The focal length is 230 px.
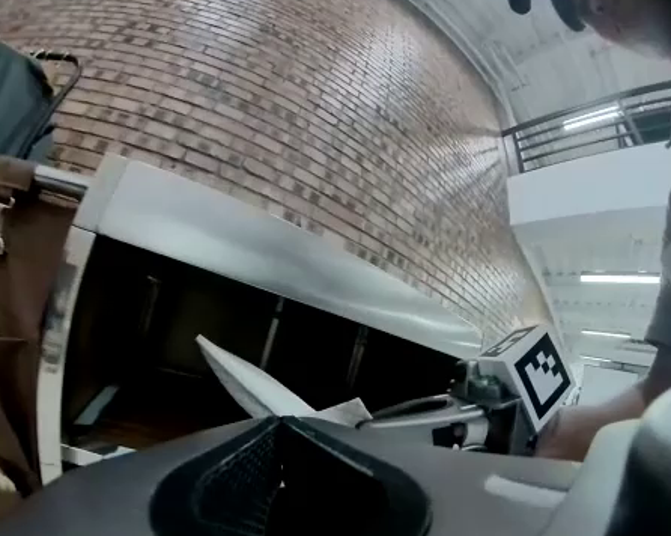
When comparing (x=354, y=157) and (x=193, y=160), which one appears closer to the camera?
(x=193, y=160)

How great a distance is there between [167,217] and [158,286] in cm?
45.2

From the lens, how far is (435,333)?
392 mm

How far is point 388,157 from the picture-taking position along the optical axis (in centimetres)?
119.0

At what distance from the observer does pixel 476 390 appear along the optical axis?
180 millimetres

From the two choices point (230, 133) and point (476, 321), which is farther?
point (476, 321)

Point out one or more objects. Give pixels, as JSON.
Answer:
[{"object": "slipper", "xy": [248, 378]}]

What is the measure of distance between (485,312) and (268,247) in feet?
6.459

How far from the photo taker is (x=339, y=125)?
1.026m

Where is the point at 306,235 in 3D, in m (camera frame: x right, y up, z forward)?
(-0.032, 0.037, 0.255)

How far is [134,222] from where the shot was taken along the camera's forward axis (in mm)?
156

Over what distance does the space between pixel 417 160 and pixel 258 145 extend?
3.145 ft

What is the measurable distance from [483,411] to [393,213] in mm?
1069

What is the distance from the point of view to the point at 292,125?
0.885 m

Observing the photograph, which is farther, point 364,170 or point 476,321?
point 476,321

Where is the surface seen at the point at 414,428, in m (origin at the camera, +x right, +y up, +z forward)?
(0.070, -0.124, 0.156)

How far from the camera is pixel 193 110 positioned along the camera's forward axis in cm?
66.2

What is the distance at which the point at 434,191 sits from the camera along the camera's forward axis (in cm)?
139.4
